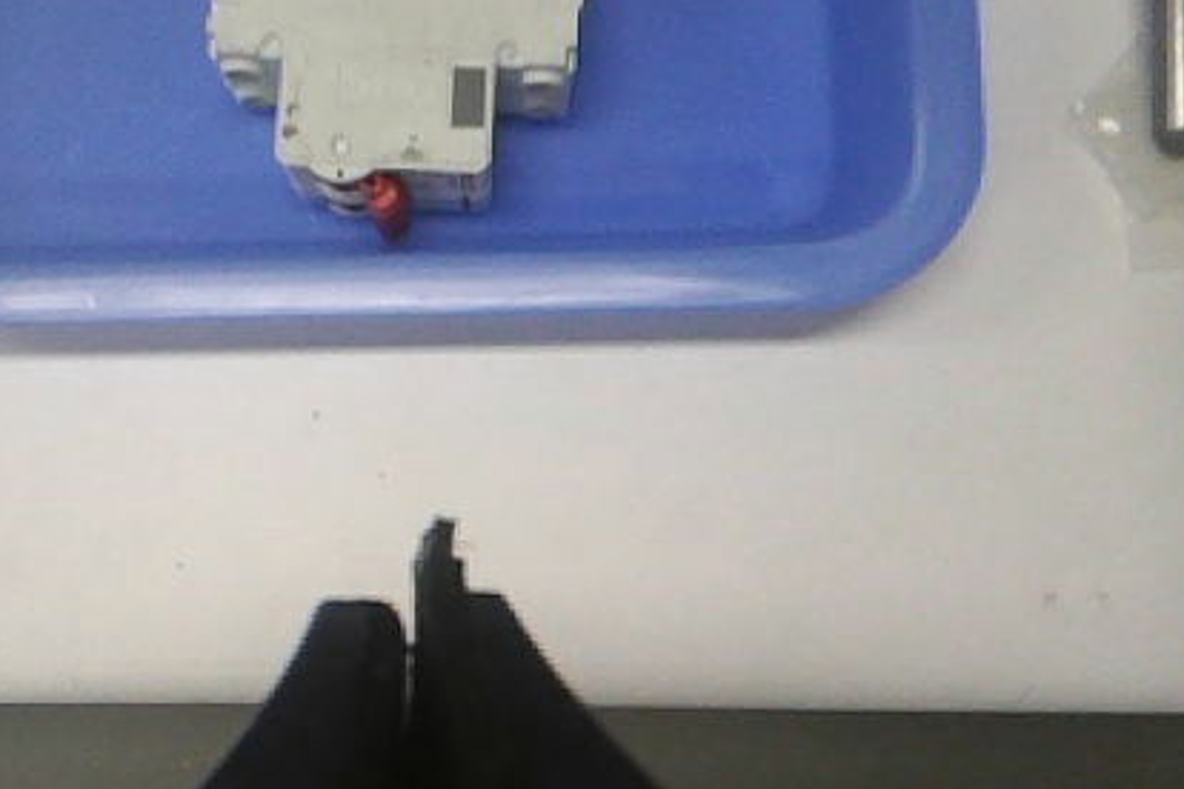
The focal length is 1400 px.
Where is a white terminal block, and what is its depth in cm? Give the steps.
Position in the image: (384, 15)
Opposite edges: (209, 34), (575, 42)
Size in pixels = √((575 - 209)² + (42 - 34)²) = 366 px
True size ≈ 7.5 cm
Distance from the camera = focal length · true size / size in pixels = 1400 · 7.5 / 366 = 28.7 cm
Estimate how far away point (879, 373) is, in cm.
30.9
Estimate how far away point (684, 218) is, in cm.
31.5
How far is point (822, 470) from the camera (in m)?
0.307
